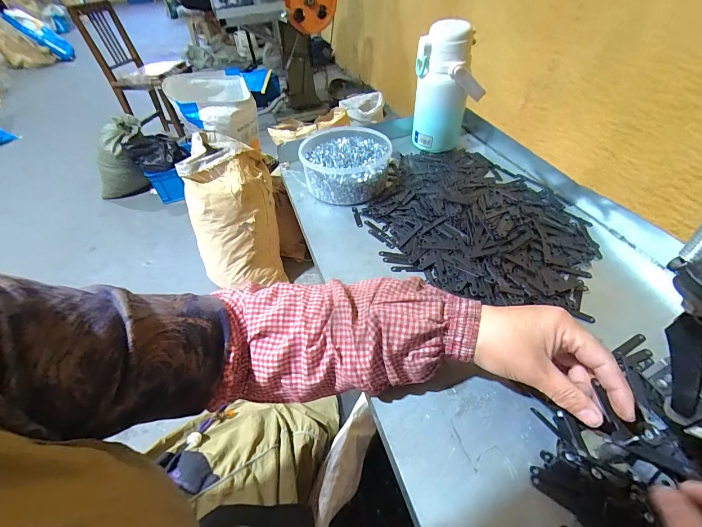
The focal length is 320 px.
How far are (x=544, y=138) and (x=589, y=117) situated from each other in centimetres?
18.3

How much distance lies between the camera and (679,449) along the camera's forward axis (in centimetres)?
26.2

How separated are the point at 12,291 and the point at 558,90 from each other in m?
1.672

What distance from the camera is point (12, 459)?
0.162 meters

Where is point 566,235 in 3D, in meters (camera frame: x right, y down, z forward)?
(0.294, -0.039, 0.442)

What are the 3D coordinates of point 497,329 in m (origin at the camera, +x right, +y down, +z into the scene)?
(0.119, 0.054, 0.264)

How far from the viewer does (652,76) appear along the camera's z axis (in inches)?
42.03

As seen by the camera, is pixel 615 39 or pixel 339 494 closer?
pixel 339 494

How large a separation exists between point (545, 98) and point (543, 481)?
154.2 cm

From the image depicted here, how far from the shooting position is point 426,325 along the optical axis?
265 millimetres

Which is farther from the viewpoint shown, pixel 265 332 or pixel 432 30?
pixel 432 30

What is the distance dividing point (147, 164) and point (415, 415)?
2.109 meters

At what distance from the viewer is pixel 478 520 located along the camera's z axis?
0.805 ft

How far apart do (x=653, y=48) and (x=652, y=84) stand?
0.112 m

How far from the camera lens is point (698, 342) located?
0.166 meters

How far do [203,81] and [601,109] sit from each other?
1725 mm

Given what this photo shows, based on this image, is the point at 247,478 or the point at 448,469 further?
the point at 247,478

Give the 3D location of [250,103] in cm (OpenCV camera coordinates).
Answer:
(-43.8, -69.8, 141.7)

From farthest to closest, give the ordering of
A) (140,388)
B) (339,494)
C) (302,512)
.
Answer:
(339,494) > (302,512) > (140,388)

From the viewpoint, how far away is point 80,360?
0.196m

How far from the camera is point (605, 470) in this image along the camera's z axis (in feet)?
0.820

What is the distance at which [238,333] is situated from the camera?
29.4cm

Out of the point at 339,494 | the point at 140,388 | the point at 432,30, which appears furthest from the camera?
the point at 432,30
